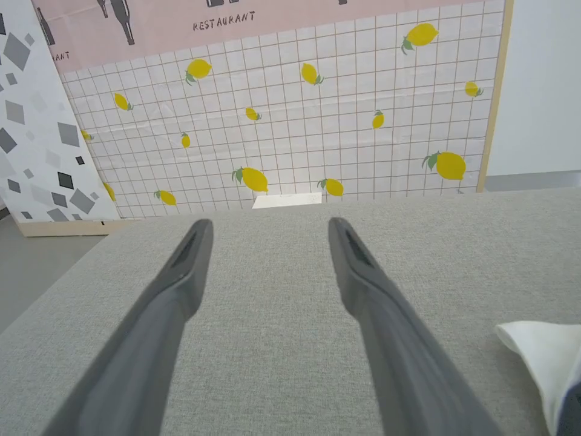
* **lens-to-pixel x=349, y=33 distance:** 77.1 cm.
* **foreground pick, pixel x=284, y=59 vs pixel x=577, y=349:** Pixel x=577, y=349.
* **pixel x=243, y=101 camera range:** 87.6 cm.
* **point-to-point distance pixel x=192, y=70–pixel x=577, y=349:** 94.8 cm.
* **depth offset pixel x=331, y=135 relative to pixel x=419, y=246:** 57.3 cm.
